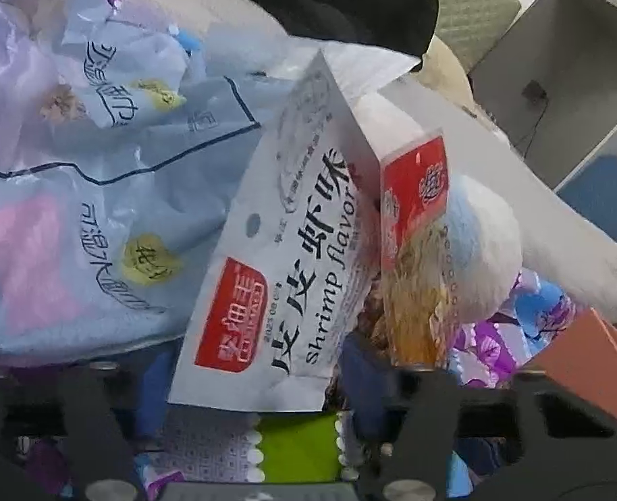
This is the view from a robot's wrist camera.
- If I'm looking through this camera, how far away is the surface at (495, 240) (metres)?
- 0.322 m
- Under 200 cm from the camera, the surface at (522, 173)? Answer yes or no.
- Yes
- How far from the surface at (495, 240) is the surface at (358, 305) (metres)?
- 0.146 m
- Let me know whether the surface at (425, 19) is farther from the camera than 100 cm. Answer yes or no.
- No
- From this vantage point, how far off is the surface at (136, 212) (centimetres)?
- 19.5 cm
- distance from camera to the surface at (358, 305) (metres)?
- 0.222 m
